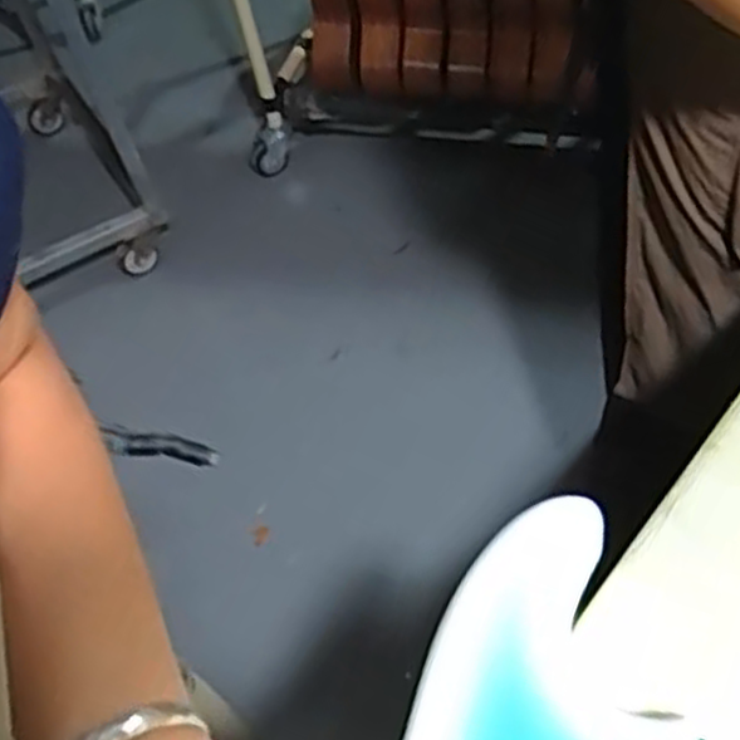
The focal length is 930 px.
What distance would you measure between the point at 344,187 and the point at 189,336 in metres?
0.46

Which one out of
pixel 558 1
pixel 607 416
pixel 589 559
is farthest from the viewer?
pixel 558 1

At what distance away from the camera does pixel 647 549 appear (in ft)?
1.56

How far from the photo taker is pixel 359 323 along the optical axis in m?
1.65

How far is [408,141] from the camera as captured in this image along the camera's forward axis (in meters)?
1.87

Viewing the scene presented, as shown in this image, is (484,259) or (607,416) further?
(484,259)

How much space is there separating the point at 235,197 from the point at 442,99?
48.0 cm

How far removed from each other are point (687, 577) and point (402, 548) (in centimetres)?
100.2

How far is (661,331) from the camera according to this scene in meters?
0.85

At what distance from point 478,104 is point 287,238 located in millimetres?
469

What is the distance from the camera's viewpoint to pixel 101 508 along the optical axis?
1.062ft

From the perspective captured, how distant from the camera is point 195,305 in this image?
1693mm

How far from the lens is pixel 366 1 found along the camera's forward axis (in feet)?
5.35

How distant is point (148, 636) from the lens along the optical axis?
29.8 cm

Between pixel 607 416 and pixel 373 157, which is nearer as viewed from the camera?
pixel 607 416

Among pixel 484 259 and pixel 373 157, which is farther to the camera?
pixel 373 157

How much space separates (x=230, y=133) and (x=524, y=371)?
2.945ft

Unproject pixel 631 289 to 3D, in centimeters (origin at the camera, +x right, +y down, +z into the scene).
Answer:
(24.6, -7.6, 84.7)

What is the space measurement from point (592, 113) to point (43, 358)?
54.59 inches

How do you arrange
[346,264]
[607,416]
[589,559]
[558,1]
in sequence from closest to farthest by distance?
[589,559] < [607,416] < [558,1] < [346,264]

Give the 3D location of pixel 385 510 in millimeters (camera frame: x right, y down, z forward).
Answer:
(28, 217, 1471)

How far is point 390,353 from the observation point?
1594mm

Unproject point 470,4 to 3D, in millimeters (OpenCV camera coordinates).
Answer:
(178, -650, 1602)
